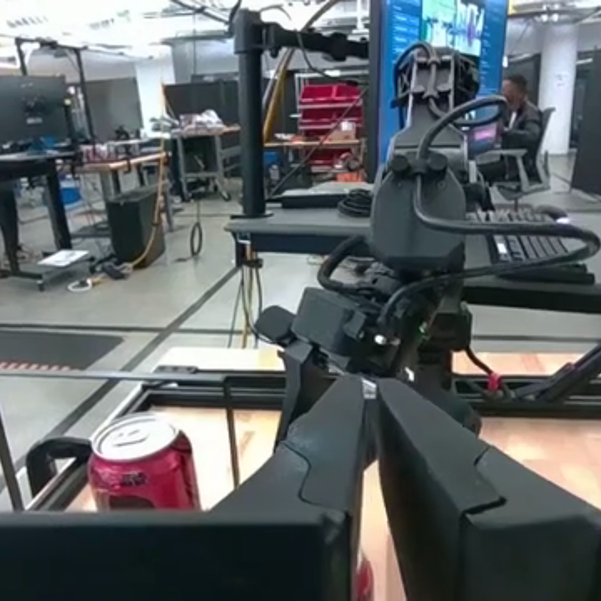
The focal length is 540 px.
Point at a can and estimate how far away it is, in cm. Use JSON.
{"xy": [142, 474], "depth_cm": 32.4}
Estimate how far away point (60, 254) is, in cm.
415.7
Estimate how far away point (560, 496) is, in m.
0.061
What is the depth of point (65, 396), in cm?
244.9
